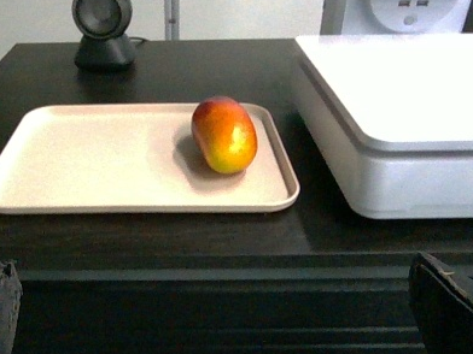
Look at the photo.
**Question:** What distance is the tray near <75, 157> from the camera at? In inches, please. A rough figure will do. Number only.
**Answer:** 21

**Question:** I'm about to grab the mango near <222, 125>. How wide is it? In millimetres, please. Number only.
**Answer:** 59

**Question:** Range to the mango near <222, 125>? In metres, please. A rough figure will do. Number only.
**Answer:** 0.47

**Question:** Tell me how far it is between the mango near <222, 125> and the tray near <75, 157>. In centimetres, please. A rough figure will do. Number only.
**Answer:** 17

